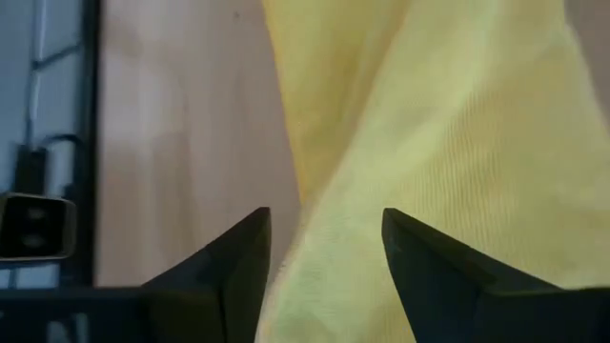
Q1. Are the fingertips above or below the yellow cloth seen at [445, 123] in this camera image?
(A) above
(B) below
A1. (B) below

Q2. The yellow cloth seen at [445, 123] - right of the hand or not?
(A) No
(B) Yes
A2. (B) Yes

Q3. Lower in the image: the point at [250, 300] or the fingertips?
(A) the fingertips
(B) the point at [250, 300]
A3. (B) the point at [250, 300]

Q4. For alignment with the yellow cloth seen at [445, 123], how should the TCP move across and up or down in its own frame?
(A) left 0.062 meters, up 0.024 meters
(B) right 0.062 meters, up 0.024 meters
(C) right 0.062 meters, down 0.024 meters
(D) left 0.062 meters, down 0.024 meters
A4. (B) right 0.062 meters, up 0.024 meters

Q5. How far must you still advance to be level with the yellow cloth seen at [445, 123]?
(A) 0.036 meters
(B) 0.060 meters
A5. (B) 0.060 meters

